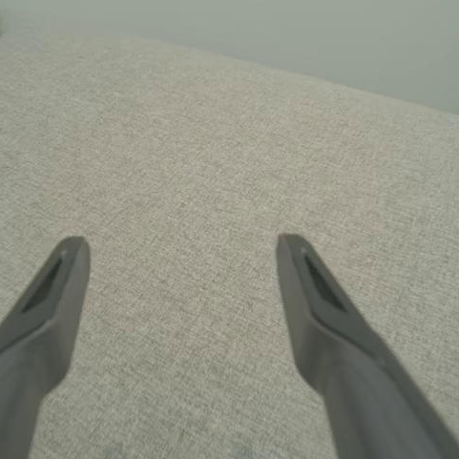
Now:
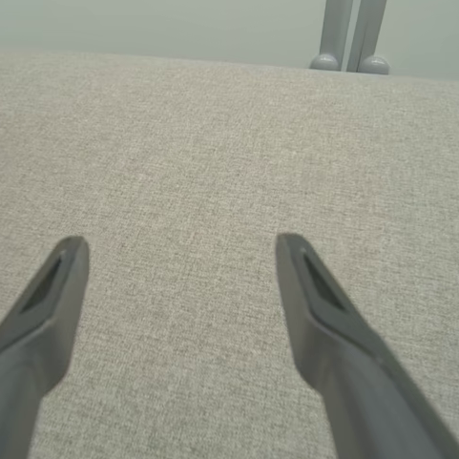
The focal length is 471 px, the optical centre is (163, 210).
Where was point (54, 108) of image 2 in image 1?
[214, 125]
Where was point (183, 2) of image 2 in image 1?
[337, 17]
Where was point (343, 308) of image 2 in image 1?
on the gripper
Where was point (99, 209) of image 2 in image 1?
[272, 268]
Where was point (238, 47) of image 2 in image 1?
[386, 76]
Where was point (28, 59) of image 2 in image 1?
[180, 59]
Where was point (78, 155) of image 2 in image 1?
[244, 190]
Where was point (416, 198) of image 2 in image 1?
out of view
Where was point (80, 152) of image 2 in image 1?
[246, 187]
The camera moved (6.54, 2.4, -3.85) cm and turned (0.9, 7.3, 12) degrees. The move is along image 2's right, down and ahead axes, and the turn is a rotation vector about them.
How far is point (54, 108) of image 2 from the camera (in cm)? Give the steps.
In image 1: (214, 125)
Lens distortion: small
Corrected for the turn = (214, 125) rotated by (-0.9, -7.3, -12) degrees = (136, 130)
Disparity in x = 136 - 54 = 82 px
Pixels from centre = 136 - 163 = -27 px
Depth = (focal length * move right - pixels from centre * move ahead) / disparity = (471 * 6.54 - (-27) * (-3.85)) / 82 = (3080.34 - 103.95) / 82 = 2976.39 / 82 = 36.3 cm
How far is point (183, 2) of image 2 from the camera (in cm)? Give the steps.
In image 1: (337, 17)
Lens distortion: small
Corrected for the turn = (337, 17) rotated by (-0.9, -7.3, -12) degrees = (230, 7)
Disparity in x = 230 - 183 = 47 px
Pixels from centre = 230 - 163 = 67 px
Depth = (focal length * move right - pixels from centre * move ahead) / disparity = (471 * 6.54 - 67 * (-3.85)) / 47 = (3080.34 - (-257.95)) / 47 = 3338.29 / 47 = 71.0 cm
